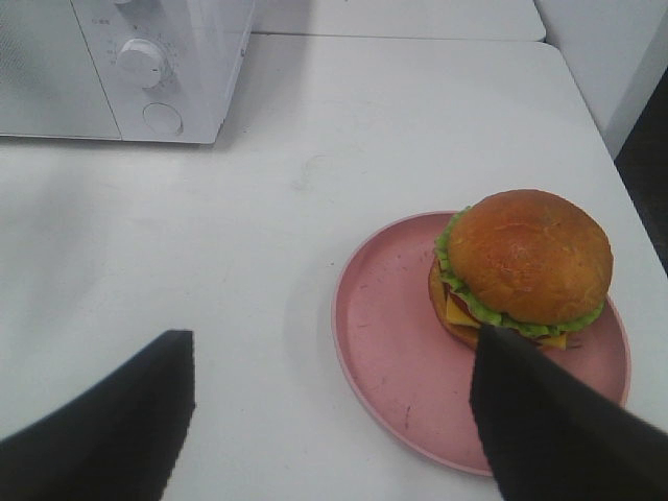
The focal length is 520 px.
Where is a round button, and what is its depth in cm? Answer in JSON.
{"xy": [161, 117], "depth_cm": 50.0}
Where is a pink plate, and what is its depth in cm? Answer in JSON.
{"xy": [407, 370], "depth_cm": 37.3}
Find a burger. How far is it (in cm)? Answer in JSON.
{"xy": [523, 260], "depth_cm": 32.9}
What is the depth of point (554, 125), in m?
0.575
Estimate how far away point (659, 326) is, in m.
0.405
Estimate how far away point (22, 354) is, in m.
0.385
